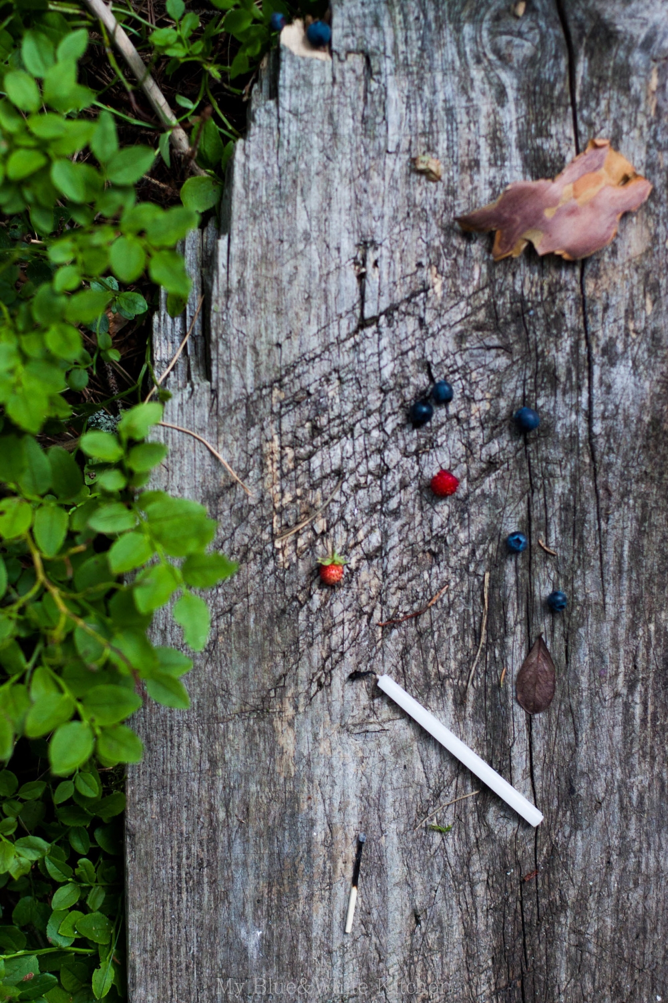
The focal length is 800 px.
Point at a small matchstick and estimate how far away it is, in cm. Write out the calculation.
Pixel: (355, 884)
Opposite edges: (347, 933), (361, 832)
Size in pixels = √((361 − 347)² + (933 − 832)²) = 102 px
Physical size ≈ 3.9 cm
Depth = focal length × physical size ÷ size in pixels = 800 × 3.9 ÷ 102 = 30.6 cm
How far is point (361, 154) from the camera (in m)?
0.296
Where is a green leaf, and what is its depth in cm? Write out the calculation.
Pixel: (194, 620)
Opposite edges: (186, 592), (200, 650)
Size in pixels = √((200 − 186)² + (650 − 592)²) = 60 px
Physical size ≈ 1.7 cm
Depth = focal length × physical size ÷ size in pixels = 800 × 1.7 ÷ 60 = 22.7 cm
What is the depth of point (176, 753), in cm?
30.2
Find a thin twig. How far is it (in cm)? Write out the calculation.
Pixel: (483, 626)
Opposite edges: (467, 689), (487, 571)
Size in pixels = √((487 − 467)² + (689 − 571)²) = 120 px
Physical size ≈ 4.7 cm
Depth = focal length × physical size ÷ size in pixels = 800 × 4.7 ÷ 120 = 31.3 cm
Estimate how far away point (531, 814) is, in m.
0.307
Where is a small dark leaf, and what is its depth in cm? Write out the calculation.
Pixel: (536, 679)
Opposite edges: (532, 713), (541, 637)
Size in pixels = √((541 − 532)² + (713 − 637)²) = 77 px
Physical size ≈ 3.0 cm
Depth = focal length × physical size ÷ size in pixels = 800 × 3.0 ÷ 77 = 31.2 cm
